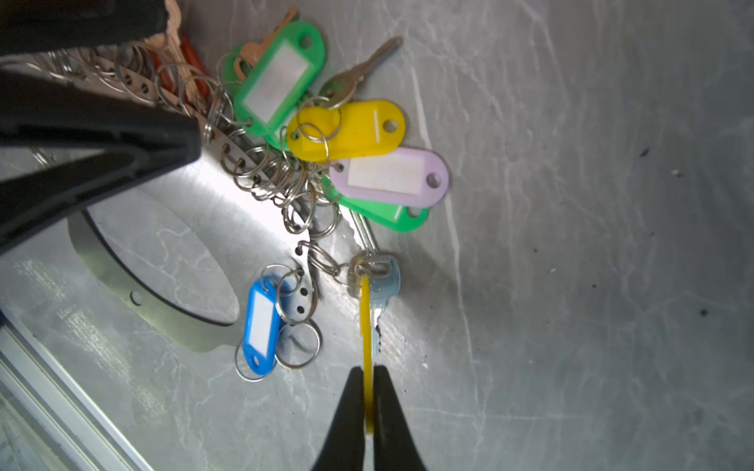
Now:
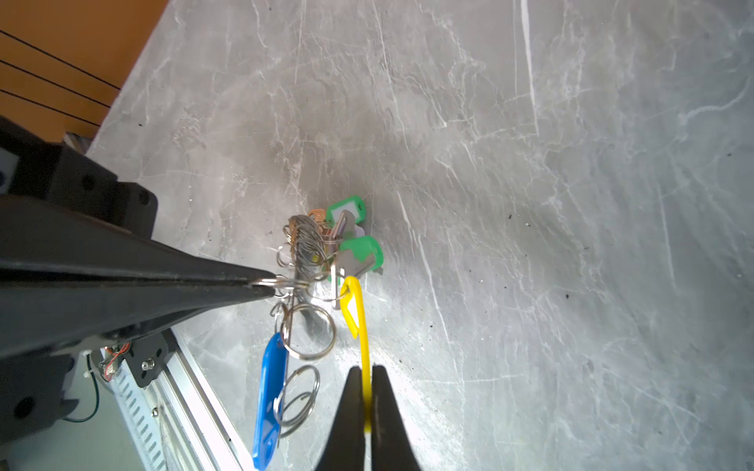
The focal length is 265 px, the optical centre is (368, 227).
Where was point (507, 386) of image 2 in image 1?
[553, 428]
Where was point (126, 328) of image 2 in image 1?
moved
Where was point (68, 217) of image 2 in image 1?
moved
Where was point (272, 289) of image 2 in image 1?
moved
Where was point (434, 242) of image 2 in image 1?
[474, 189]
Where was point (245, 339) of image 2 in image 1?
[118, 321]
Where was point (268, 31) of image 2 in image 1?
out of view
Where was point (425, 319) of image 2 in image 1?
[437, 323]
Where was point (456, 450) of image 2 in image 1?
out of view
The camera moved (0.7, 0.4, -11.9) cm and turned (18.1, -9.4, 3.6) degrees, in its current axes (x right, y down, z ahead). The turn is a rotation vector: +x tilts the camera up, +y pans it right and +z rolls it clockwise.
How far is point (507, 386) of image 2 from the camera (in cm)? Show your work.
Same point in image 1: (553, 428)
Lens distortion: small, but non-square pixels can throw off triangulation
Estimated depth: about 19.4 cm
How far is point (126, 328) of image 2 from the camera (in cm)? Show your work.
Same point in image 1: it moved, so can't triangulate
Estimated depth: about 11.5 cm
